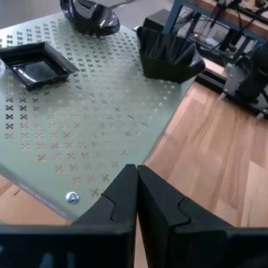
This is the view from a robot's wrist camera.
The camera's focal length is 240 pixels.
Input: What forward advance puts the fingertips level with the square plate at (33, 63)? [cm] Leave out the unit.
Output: 16.5
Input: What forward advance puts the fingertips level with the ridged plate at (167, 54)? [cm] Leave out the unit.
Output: 23.4
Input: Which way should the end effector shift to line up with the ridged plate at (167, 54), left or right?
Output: right
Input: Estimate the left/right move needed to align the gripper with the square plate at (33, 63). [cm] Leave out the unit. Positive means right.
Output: -9.9
